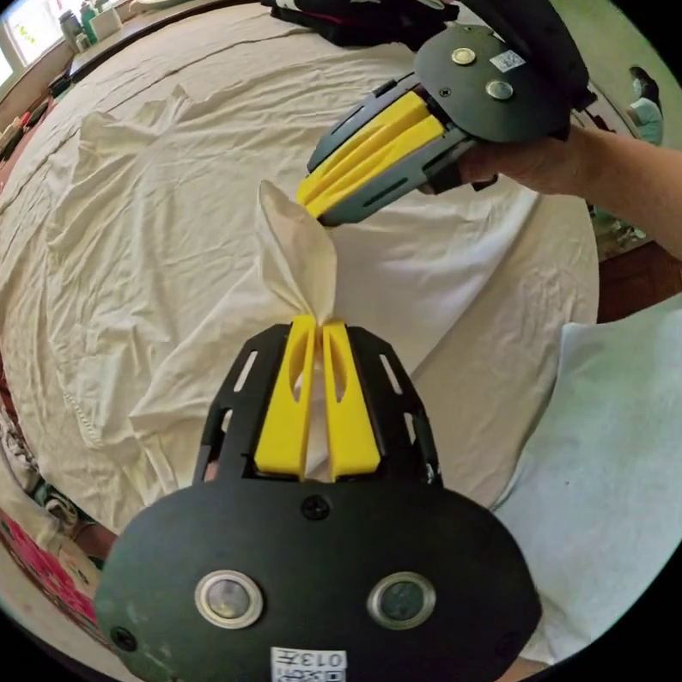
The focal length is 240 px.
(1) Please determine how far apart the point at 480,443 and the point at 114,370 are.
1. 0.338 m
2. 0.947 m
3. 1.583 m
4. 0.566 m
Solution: 1
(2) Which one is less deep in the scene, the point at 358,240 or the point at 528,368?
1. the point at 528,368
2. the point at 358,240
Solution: 2
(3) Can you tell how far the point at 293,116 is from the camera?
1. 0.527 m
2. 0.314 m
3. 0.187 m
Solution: 3
